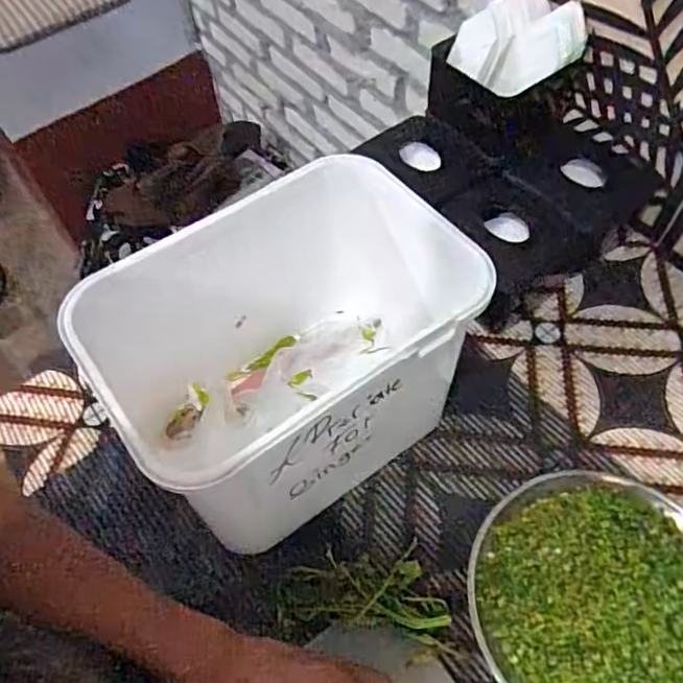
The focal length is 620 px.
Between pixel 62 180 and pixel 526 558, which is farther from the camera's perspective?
pixel 62 180

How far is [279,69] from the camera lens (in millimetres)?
1337

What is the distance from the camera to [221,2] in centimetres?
137.4

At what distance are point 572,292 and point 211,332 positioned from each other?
0.389 m

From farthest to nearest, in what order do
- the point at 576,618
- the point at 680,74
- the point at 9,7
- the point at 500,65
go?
the point at 9,7 → the point at 500,65 → the point at 680,74 → the point at 576,618

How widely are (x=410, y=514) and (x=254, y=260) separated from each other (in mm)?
264

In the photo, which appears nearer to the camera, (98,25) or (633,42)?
(633,42)

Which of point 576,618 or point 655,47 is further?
point 655,47

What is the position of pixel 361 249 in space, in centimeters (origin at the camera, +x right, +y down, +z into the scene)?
(1.9, -8.8, 58.6)

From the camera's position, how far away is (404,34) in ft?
3.170

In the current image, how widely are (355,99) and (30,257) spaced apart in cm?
114.7

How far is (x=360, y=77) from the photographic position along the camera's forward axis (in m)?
1.118

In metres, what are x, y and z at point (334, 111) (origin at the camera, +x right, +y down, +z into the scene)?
(-0.014, -0.477, 1.277)

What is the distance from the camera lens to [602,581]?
0.464 metres

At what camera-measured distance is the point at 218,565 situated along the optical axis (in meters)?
0.528

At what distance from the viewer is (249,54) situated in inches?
55.18

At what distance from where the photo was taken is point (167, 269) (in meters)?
0.479

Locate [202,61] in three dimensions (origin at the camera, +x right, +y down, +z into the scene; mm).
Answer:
(-355, -713, 1568)

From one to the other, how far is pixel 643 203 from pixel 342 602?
529 millimetres

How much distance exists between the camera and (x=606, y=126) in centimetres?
67.5

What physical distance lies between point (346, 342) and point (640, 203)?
0.373 m

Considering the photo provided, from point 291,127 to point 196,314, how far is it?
1.029 m

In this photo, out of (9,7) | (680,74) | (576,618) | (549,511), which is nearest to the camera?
(576,618)
